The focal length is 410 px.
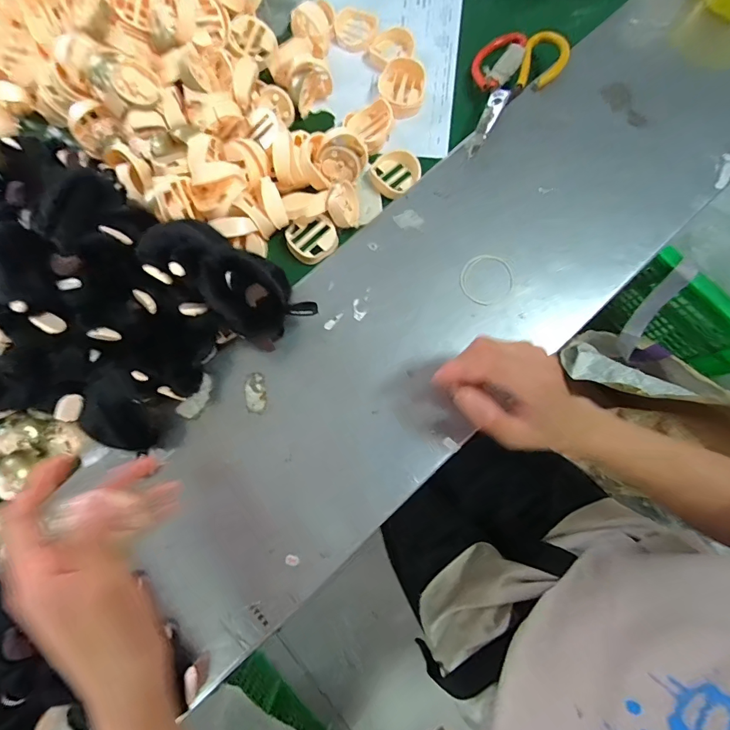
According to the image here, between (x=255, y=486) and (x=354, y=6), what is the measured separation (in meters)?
0.633

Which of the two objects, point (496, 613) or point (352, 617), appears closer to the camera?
point (496, 613)

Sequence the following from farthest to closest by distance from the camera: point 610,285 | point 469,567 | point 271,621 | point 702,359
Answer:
point 702,359, point 469,567, point 610,285, point 271,621

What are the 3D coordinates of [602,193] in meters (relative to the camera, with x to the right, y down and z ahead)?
(0.254, -0.185, 0.443)

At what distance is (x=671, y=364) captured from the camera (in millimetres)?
685

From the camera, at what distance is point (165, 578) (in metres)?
0.387

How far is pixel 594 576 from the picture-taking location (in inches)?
16.36

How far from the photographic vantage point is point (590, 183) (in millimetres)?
443

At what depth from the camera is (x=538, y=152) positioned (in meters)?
0.438

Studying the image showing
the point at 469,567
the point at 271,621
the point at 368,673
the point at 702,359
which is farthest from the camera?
the point at 368,673

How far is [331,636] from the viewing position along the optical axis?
38.77 inches

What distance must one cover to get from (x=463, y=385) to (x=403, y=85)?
415mm

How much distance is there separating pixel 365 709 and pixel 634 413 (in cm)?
86.9

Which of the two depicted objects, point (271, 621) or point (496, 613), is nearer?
point (271, 621)

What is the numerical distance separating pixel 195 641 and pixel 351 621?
722 millimetres

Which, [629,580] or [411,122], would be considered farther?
[411,122]

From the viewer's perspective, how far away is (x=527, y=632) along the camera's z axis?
0.398m

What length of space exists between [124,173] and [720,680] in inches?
26.24

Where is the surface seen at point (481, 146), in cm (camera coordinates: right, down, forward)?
(12.8, -24.2, 44.9)

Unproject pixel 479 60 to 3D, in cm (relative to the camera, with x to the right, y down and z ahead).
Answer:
(14.3, -38.3, 50.9)

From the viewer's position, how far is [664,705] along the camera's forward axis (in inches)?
11.69

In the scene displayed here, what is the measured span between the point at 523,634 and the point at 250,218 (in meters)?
0.497

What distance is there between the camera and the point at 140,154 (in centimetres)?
44.3
